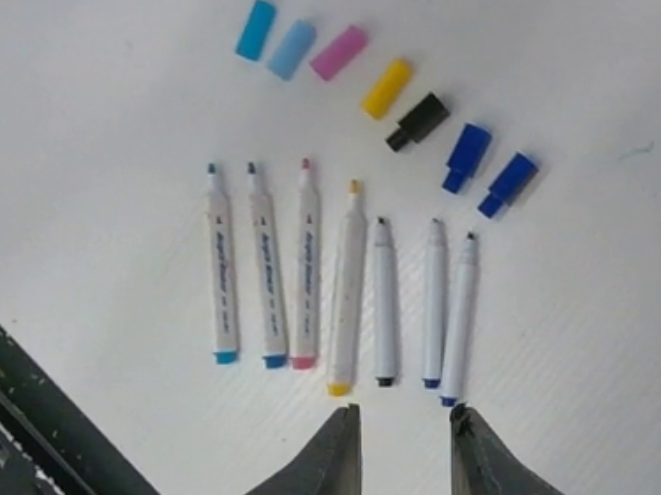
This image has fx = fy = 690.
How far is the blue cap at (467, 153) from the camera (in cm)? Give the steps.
True size ≈ 3.4 cm
Endpoints: (449, 191), (481, 126)
Apparent size = √((481 - 449)² + (191 - 126)²) = 72 px
Distance from the camera = focal length × true size / apparent size = 690 × 3.4 / 72 = 32.6 cm
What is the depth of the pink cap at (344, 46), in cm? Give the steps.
True size ≈ 3.2 cm
Endpoints: (316, 73), (363, 30)
Apparent size = √((363 - 316)² + (73 - 30)²) = 64 px
Distance from the camera = focal length × true size / apparent size = 690 × 3.2 / 64 = 34.5 cm
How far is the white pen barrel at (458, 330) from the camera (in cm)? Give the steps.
True size ≈ 8.4 cm
Endpoints: (449, 405), (470, 236)
Apparent size = √((470 - 449)² + (405 - 236)²) = 170 px
Distance from the camera = focal length × true size / apparent size = 690 × 8.4 / 170 = 34.1 cm
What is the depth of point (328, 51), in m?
0.355
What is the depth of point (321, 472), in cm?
10.4
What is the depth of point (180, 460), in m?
0.395
